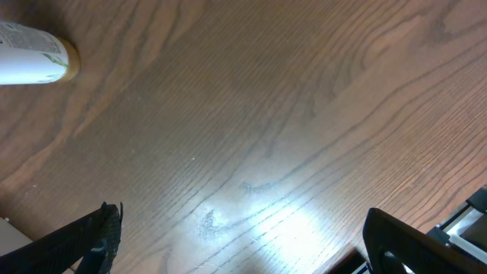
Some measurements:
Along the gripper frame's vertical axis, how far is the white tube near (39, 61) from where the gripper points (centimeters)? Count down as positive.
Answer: -4.4
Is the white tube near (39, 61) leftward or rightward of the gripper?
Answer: left
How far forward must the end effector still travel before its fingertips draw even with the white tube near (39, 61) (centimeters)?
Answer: 13.5
